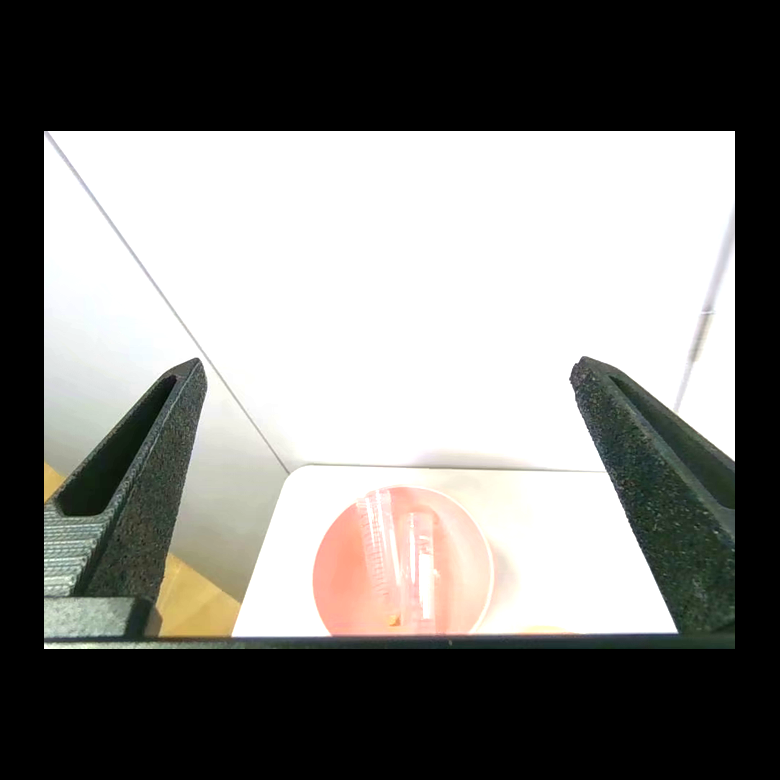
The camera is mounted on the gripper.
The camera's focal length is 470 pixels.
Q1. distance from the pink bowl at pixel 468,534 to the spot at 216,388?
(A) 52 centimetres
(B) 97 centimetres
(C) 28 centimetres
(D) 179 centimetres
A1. C

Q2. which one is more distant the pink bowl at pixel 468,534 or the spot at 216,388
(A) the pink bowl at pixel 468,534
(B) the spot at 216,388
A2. B

